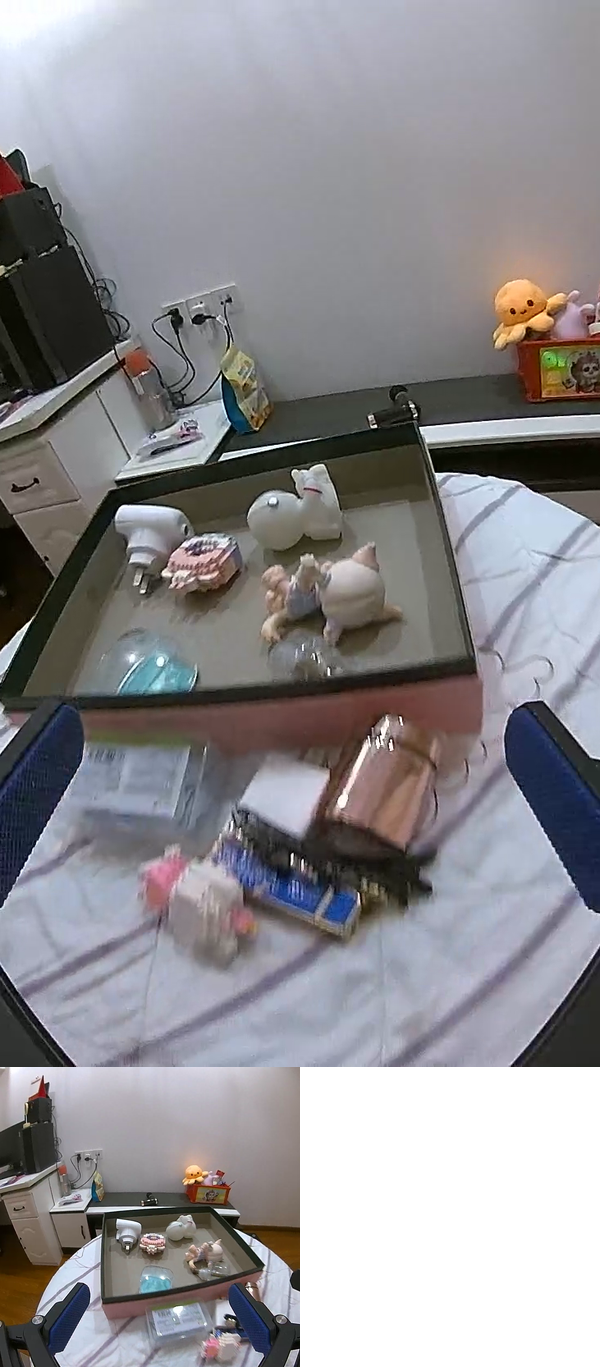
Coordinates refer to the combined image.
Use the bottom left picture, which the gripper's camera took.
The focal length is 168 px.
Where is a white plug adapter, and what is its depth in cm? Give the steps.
Location: (126, 1231)
Edge pixels: (125, 1252), (129, 1220)
Apparent size = √((129 - 125)² + (1252 - 1220)²) = 32 px
Real size ≈ 6.7 cm
Distance = focal length · real size / apparent size = 168 · 6.7 / 32 = 35.2 cm
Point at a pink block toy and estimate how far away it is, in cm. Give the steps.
Location: (153, 1243)
Edge pixels: (139, 1244), (165, 1244)
Apparent size = 165 - 139 = 26 px
Real size ≈ 5.2 cm
Distance = focal length · real size / apparent size = 168 · 5.2 / 26 = 33.6 cm
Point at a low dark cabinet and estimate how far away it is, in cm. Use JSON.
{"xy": [162, 1200], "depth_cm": 129.8}
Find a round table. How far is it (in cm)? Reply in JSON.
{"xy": [112, 1364], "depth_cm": 17.0}
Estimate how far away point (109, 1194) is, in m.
1.38
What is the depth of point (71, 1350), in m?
0.17
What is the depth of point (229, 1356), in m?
0.17
